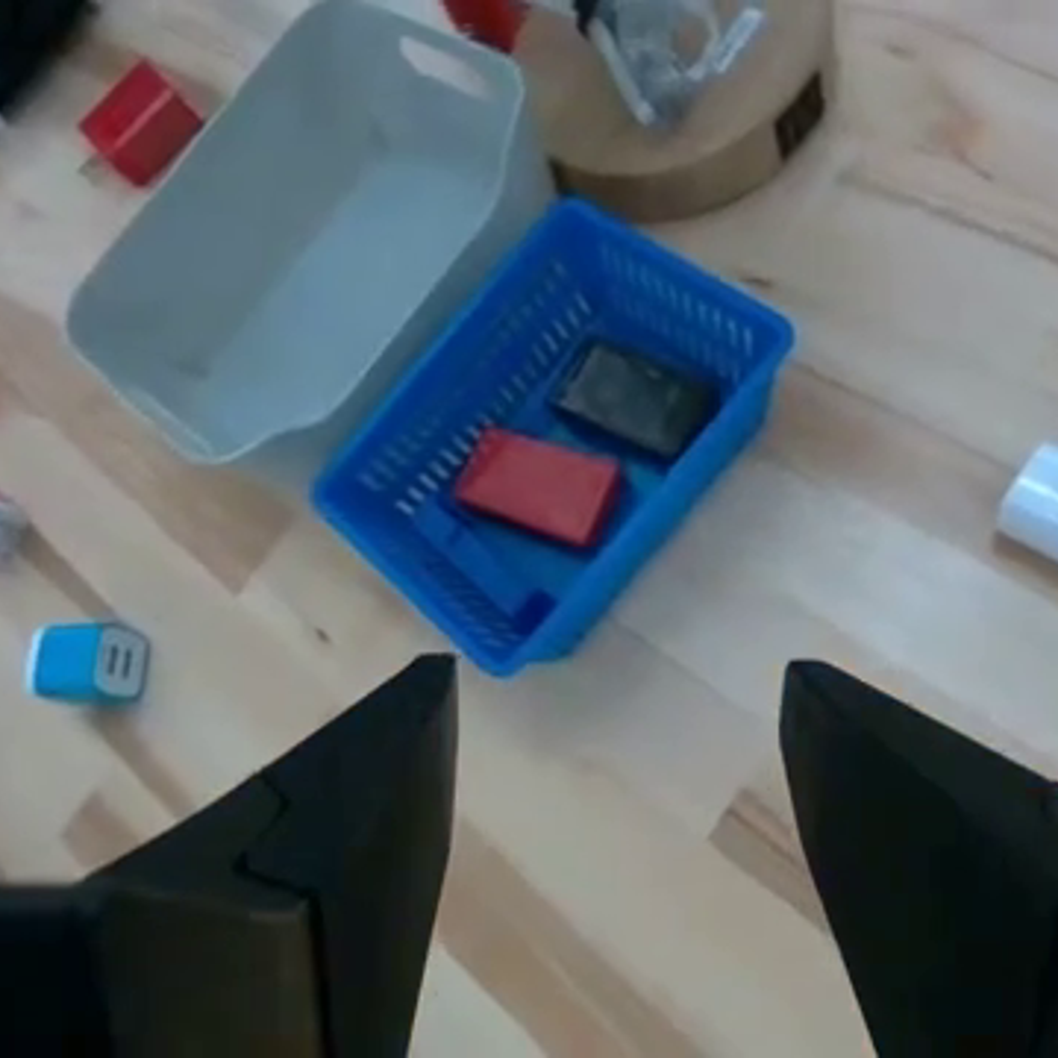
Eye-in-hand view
Input: Is the red block near (536, 483) more than 0.069 metres wide? Yes or no?
Output: no
Input: Considering only the vertical axis of the image, is the small blue block near (83, 656) down or up from the red block near (536, 483)?
Output: down
Input: Seen in the photo, is the red block near (536, 483) positioned left or right of the small blue block near (83, 656)?
Output: right
